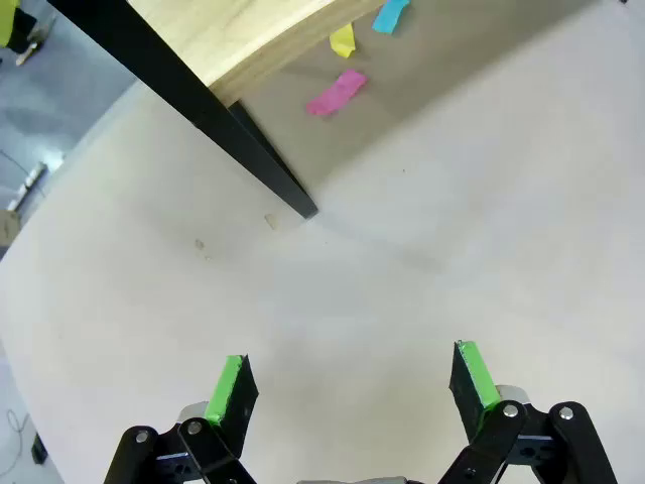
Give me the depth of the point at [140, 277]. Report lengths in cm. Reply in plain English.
I'd say 28 centimeters.

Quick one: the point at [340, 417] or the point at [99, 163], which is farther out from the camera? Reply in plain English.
Probably the point at [99, 163].

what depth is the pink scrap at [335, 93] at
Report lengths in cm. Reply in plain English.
About 26 centimeters.

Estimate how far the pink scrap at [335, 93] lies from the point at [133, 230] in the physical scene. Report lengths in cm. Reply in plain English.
roughly 20 centimeters

